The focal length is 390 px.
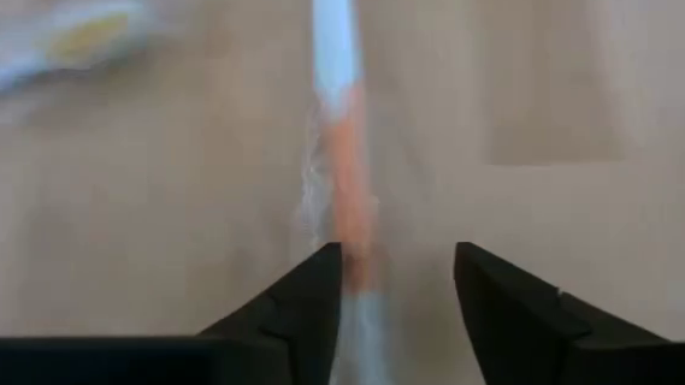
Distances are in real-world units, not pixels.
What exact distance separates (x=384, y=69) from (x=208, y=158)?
0.211 ft

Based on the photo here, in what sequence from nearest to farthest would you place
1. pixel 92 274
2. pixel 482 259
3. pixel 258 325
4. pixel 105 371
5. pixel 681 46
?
pixel 105 371 < pixel 258 325 < pixel 482 259 < pixel 92 274 < pixel 681 46

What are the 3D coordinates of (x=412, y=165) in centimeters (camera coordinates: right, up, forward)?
(2.3, 0.9, 12.5)

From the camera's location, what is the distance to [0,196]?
11.9 centimetres

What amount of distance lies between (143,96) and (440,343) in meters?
0.120

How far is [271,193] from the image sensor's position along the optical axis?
12.2 cm

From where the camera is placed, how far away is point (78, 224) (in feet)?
0.388

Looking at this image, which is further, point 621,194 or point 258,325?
point 621,194

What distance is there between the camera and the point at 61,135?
0.402 ft

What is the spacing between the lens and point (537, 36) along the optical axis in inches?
5.34

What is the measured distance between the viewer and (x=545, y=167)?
0.418 ft

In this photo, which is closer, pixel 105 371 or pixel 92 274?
pixel 105 371

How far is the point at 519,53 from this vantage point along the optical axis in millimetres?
134

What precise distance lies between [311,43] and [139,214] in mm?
77

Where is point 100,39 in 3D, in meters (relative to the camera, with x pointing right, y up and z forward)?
(-0.077, 0.049, 0.128)

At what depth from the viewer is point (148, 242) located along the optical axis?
4.65 inches

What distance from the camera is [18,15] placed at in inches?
5.07

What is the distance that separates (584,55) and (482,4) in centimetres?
4.1

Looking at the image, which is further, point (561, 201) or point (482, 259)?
point (561, 201)

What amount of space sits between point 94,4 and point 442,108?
0.119 m

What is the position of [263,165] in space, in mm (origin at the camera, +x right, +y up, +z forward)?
(-25, 8, 123)

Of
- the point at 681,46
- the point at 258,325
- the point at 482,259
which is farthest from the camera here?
the point at 681,46

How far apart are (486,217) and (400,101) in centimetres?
4.7
